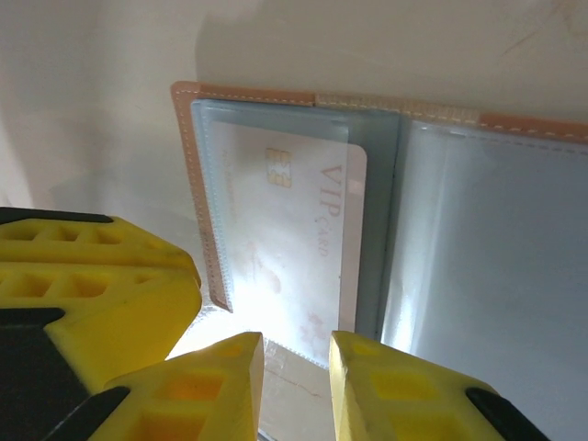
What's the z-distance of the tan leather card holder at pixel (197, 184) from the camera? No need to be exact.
0.15 meters.
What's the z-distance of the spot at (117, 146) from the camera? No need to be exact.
0.18 meters.
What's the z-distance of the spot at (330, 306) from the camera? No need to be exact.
0.11 meters.
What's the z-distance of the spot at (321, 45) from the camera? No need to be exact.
0.09 meters.
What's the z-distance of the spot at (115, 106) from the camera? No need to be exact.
0.16 meters.
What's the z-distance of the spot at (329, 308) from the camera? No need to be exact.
0.11 meters.
